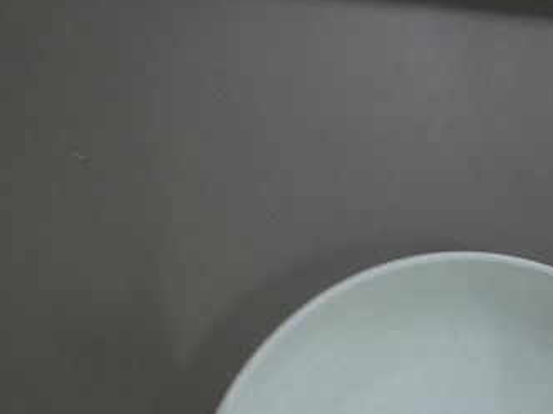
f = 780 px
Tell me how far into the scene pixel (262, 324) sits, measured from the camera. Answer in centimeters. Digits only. 29
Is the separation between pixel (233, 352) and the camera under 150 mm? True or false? false
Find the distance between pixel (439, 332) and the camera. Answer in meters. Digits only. 0.29
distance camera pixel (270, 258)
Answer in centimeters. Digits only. 30
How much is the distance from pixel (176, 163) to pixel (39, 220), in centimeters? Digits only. 6
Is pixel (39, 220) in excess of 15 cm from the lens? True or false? true
